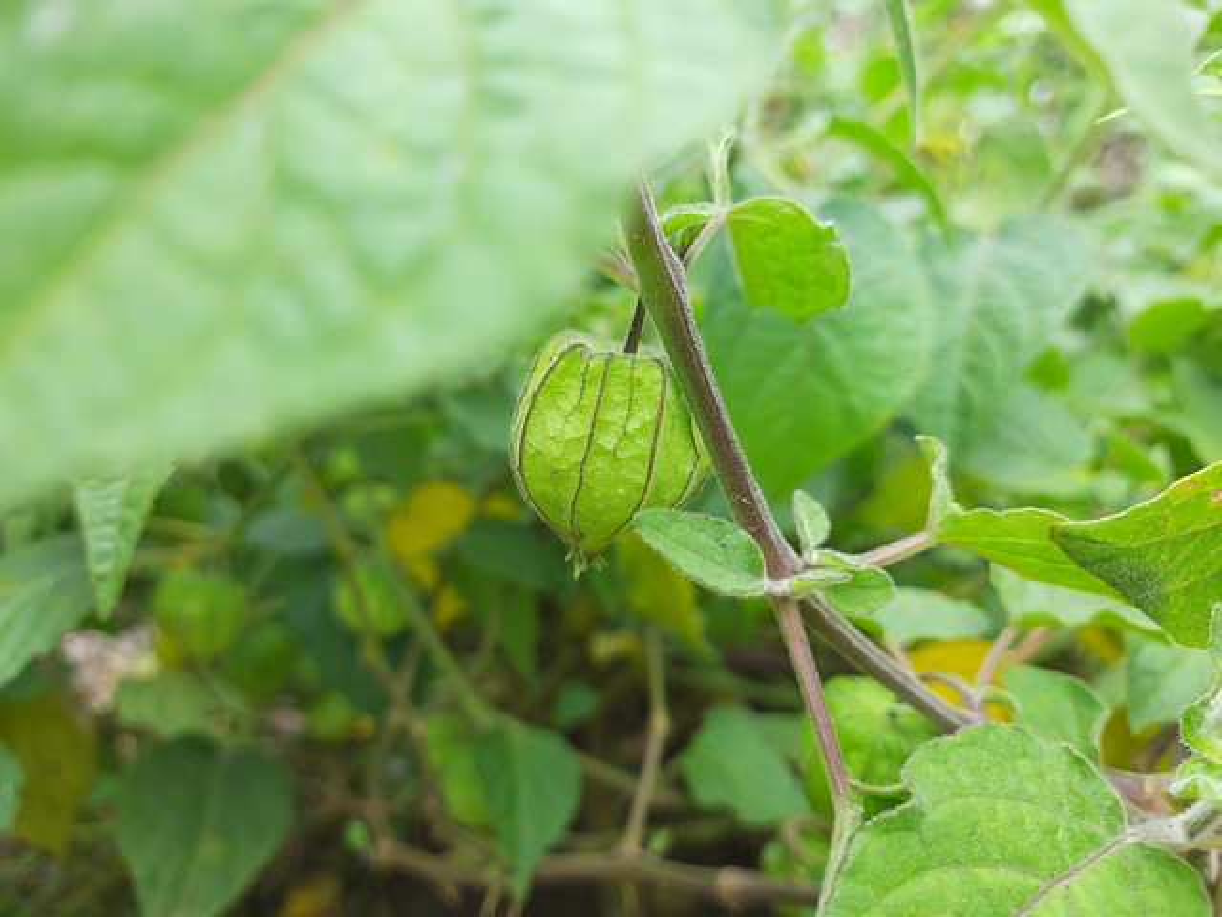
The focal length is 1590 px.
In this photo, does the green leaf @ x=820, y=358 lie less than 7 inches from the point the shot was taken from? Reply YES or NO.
NO

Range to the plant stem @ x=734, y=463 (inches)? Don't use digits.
ten inches

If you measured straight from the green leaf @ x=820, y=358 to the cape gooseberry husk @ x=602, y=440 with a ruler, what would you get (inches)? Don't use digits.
five inches

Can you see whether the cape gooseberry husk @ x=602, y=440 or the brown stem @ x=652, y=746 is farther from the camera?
the brown stem

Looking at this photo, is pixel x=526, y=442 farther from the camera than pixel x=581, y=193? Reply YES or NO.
YES

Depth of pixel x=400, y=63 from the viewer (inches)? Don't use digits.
seven inches

